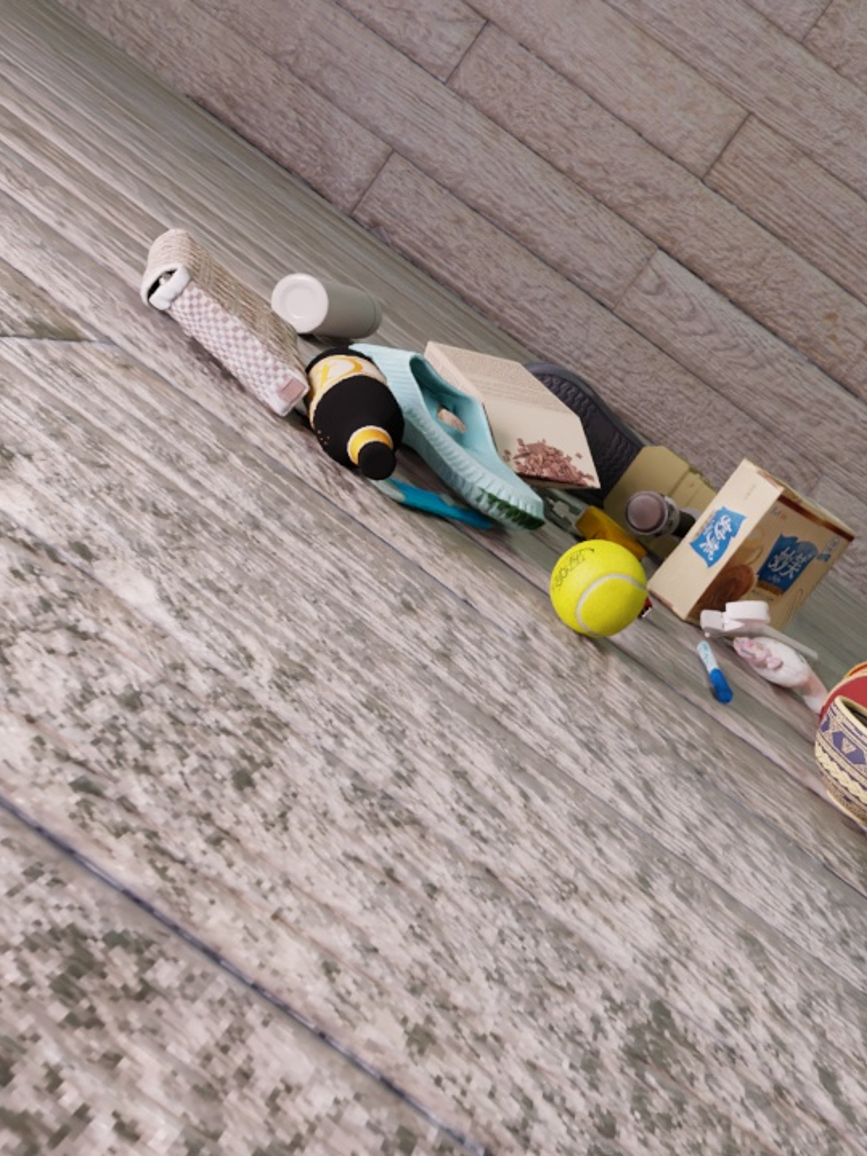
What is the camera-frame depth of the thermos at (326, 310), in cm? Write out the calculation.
Edges: (270, 295), (380, 325)
Real span across the view ≈ 11.0 cm
Span in the image = √((380 - 270)² + (325 - 295)²) = 114 px
Focal length ≈ 1470 px
Distance = focal length × real span / span in the image = 1470 × 11.0 / 114 = 141.8 cm
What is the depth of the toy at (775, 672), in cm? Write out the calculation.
Edges: (734, 638), (826, 698)
Real span across the view ≈ 10.1 cm
Span in the image = √((826 - 734)² + (698 - 638)²) = 110 px
Distance = focal length × real span / span in the image = 1470 × 10.1 / 110 = 135.0 cm
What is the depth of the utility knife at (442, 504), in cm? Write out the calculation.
Edges: (373, 481), (494, 527)
Real span across the view ≈ 9.4 cm
Span in the image = √((494 - 373)² + (527 - 481)²) = 129 px
Distance = focal length × real span / span in the image = 1470 × 9.4 / 129 = 107.1 cm
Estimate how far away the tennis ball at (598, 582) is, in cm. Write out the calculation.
Edges: (548, 589), (647, 589)
Real span across the view ≈ 6.7 cm
Span in the image = 647 - 548 = 99 px
Distance = focal length × real span / span in the image = 1470 × 6.7 / 99 = 99.5 cm
